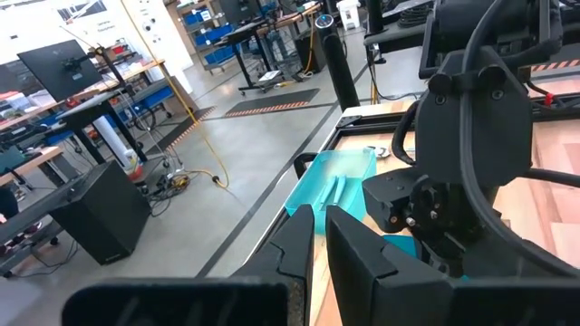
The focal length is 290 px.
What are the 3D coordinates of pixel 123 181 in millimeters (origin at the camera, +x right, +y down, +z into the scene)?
(-1407, 132, 2429)

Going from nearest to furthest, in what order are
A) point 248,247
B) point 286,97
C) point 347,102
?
point 248,247 < point 347,102 < point 286,97

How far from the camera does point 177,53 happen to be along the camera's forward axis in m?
5.555

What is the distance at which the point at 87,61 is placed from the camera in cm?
282.9

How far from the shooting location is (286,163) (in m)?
2.555

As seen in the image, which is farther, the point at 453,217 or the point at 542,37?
the point at 453,217

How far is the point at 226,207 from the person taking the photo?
2.303 m

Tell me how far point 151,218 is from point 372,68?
7.365ft

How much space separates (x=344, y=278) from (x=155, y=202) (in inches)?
119.55

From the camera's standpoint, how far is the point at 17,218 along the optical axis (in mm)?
2030

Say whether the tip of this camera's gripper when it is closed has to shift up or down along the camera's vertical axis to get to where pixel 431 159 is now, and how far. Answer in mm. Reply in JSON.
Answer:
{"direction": "up", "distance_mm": 23}

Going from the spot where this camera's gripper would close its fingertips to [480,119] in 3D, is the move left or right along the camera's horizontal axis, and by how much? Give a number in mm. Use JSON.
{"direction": "right", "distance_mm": 93}

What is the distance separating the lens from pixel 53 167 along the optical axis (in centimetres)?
263.3

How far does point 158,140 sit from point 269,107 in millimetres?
1630

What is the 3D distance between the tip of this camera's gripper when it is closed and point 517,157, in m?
0.121

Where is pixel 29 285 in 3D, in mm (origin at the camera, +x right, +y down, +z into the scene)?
(-2085, 951, 2305)

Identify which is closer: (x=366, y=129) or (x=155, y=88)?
(x=366, y=129)

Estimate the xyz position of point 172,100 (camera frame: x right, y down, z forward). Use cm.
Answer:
(-201.8, -110.5, 491.9)

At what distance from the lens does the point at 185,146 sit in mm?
3790

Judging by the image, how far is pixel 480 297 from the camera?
0.035m

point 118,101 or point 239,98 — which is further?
point 239,98

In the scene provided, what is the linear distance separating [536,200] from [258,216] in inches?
69.15

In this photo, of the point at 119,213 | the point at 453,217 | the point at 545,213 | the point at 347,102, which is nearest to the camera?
the point at 453,217

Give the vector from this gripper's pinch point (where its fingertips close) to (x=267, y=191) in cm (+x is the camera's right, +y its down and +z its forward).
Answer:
(-20.3, 18.1, 217.4)

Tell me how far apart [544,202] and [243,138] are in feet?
10.208

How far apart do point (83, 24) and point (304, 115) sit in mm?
3898

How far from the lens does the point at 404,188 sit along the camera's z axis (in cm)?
23.5
